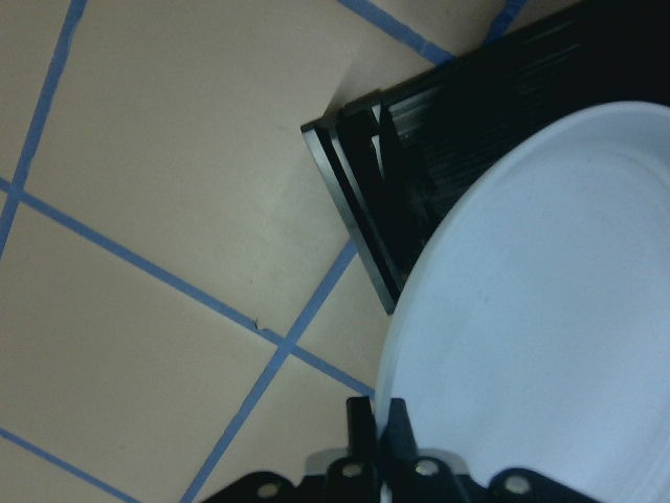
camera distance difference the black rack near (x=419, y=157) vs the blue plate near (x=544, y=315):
0.123 m
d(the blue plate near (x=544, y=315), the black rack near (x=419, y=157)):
0.152 m
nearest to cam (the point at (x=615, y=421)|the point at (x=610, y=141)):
The point at (x=610, y=141)
